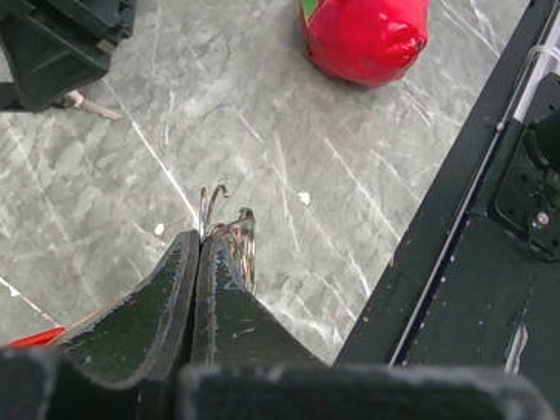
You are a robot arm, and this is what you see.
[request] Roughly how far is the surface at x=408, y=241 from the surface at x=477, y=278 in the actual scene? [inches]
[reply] roughly 2.2 inches
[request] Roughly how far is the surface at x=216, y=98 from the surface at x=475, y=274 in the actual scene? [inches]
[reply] roughly 8.8 inches
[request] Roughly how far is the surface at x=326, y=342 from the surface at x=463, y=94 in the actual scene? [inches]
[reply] roughly 10.8 inches
